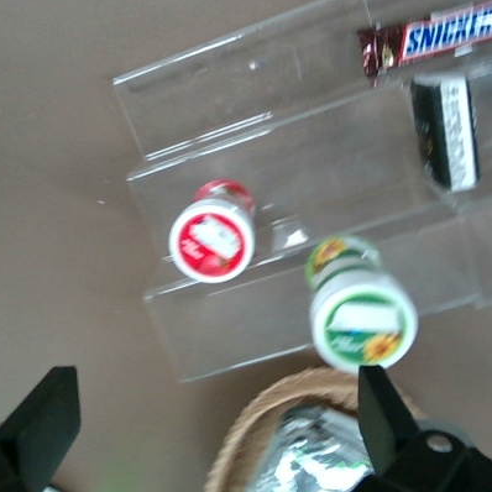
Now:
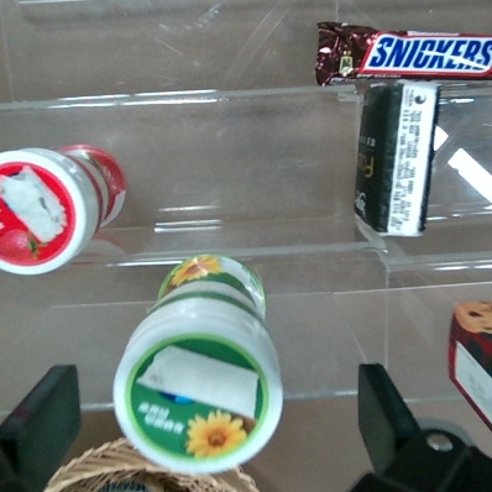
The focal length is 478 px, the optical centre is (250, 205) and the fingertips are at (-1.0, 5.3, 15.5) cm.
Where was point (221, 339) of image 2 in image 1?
[369, 293]
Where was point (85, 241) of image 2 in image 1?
[253, 251]
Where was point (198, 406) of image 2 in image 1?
[365, 333]
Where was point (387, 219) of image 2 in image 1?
[450, 181]
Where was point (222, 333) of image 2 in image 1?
[368, 290]
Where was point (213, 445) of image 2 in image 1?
[380, 353]
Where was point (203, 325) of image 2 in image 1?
[355, 289]
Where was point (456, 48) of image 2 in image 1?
[474, 19]
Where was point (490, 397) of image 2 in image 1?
out of view
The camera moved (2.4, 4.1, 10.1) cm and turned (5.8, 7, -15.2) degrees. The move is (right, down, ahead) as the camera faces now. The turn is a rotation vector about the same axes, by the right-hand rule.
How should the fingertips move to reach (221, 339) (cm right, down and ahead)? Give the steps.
Same point in image 1: (369, 293)
Lens distortion: small
Without the rotation = (369, 293) rotated by (-5.8, -7, 15.2) degrees = (278, 362)
Shift in x = 278 − 221 = 57 px
Pixels from centre = 278 − 250 = 28 px
Depth = (focal length × move right − pixels from centre × move ahead) ÷ shift = (478 × 2.4 − 28 × 10.1) ÷ 57 = (1147.2 − 282.8) ÷ 57 = 864.4 ÷ 57 = 15.2 cm
Right of the camera = (x − centre x) × depth ÷ focal length = (221 − 250) × 15.2 ÷ 478 = -0.9 cm
Down from the camera = (y − centre y) × depth ÷ focal length = (339 − 205) × 15.2 ÷ 478 = 4.3 cm
From the fingertips = (right, down, depth) − fingertips = (-0.9, 4.3, 15.2) − (-1.0, 5.3, 15.5) = (0.1, -1.0, -0.3) cm
Between the fingers? maybe
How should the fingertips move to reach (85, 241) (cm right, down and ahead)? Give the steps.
Same point in image 1: (253, 251)
Lens distortion: small
Without the rotation = (253, 251) rotated by (-5.8, -7, 15.2) degrees = (176, 292)
Shift in x = 176 − 85 = 91 px
Pixels from centre = 176 − 250 = -74 px
Depth = (focal length × move right − pixels from centre × move ahead) ÷ shift = (478 × 2.4 − (-74) × 10.1) ÷ 91 = (1147.2 − (-747.4)) ÷ 91 = 1894.6 ÷ 91 = 20.8 cm
Right of the camera = (x − centre x) × depth ÷ focal length = (85 − 250) × 20.8 ÷ 478 = -7.2 cm
Down from the camera = (y − centre y) × depth ÷ focal length = (241 − 205) × 20.8 ÷ 478 = 1.6 cm
From the fingertips = (right, down, depth) − fingertips = (-7.2, 1.6, 20.8) − (-1.0, 5.3, 15.5) = (-6.2, -3.7, 5.3) cm
Between the fingers? no
